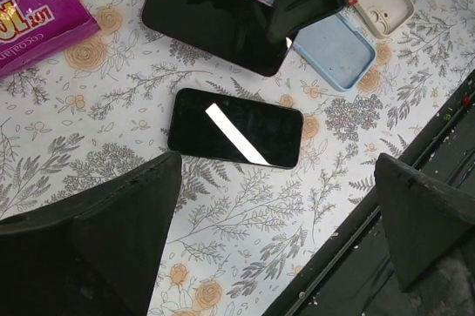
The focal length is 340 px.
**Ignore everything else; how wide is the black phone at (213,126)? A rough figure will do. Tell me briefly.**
Somewhere near 7 cm.

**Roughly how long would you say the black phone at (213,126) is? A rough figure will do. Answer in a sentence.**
It's about 15 cm long.

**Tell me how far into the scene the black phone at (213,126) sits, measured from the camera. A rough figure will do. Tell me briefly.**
Roughly 37 cm.

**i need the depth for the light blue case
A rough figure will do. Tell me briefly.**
Looks like 43 cm.

